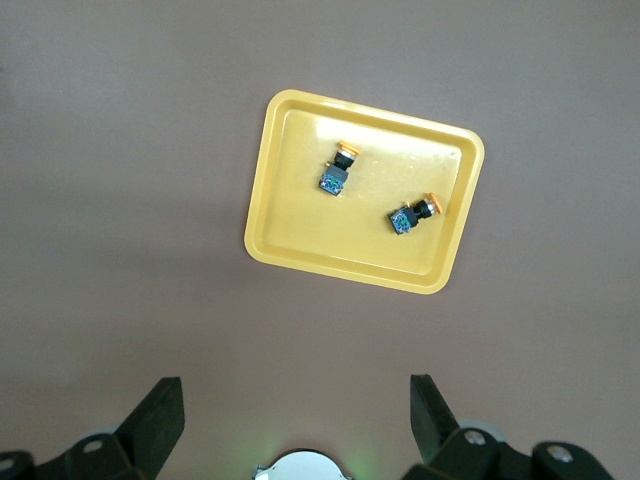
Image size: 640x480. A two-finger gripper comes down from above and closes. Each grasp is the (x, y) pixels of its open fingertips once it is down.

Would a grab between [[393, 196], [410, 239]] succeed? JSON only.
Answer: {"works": true}

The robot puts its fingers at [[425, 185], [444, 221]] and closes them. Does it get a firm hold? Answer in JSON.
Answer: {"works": true}

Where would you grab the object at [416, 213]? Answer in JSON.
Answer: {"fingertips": [[407, 194], [420, 231]]}

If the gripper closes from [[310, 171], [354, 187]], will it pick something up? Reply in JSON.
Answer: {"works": true}

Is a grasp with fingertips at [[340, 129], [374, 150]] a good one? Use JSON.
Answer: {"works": false, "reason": "misses"}

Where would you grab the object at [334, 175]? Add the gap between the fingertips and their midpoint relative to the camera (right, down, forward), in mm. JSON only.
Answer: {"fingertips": [[324, 160], [353, 176]], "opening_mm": 53, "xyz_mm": [26, -114, 604]}

